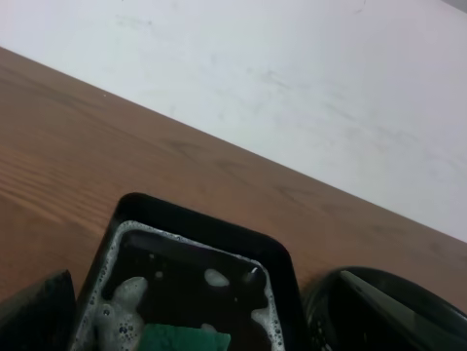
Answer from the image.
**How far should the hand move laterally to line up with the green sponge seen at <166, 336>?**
Left by 1.0 inches.

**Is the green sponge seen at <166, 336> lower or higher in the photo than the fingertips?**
Lower.

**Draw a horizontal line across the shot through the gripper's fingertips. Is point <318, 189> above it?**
Yes.

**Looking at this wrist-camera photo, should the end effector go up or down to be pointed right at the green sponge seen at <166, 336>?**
Down.

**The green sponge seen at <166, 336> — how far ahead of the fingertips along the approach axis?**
3.1 inches.

